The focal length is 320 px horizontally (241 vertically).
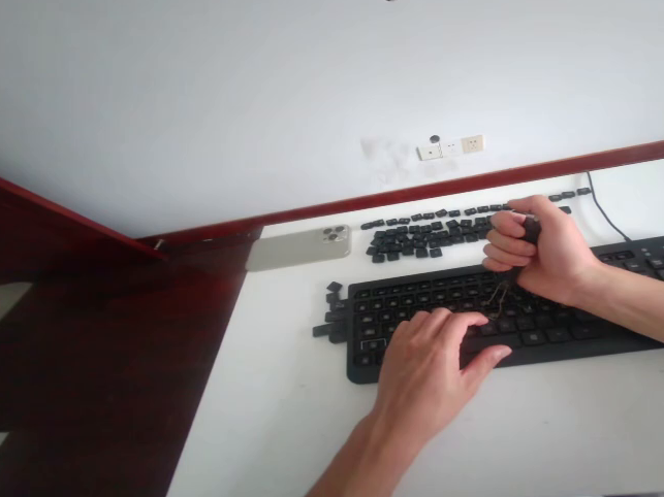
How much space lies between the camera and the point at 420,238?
17.09 inches

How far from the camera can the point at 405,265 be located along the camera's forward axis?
418 millimetres

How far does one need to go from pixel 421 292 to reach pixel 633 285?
216 millimetres

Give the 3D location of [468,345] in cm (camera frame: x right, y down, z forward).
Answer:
(13.9, 13.2, 30.6)

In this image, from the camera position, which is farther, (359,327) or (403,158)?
(403,158)

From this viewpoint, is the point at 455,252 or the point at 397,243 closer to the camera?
the point at 455,252

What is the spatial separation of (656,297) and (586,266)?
5.7 centimetres

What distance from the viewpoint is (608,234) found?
0.311 meters

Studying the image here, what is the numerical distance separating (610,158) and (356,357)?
144.0cm

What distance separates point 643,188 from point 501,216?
0.264m

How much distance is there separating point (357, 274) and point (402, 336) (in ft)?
0.501

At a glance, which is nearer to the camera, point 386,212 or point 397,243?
point 397,243

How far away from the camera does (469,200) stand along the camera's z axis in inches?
17.66

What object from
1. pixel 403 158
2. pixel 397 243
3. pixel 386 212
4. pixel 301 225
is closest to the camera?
pixel 397 243

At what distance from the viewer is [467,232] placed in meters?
0.406

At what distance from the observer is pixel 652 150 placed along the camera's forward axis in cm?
95.4

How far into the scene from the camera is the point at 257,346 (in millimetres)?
432

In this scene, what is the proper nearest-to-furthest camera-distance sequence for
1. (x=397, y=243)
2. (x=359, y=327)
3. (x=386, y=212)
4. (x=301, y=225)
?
(x=359, y=327) → (x=397, y=243) → (x=386, y=212) → (x=301, y=225)

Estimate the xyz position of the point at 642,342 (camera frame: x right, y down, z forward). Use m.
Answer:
(0.281, 0.117, 0.231)

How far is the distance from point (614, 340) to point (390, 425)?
22.4 cm

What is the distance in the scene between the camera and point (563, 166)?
107.8 cm

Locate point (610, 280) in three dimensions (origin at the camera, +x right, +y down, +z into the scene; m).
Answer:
(0.212, 0.034, 0.199)

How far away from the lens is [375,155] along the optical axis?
128.2 cm
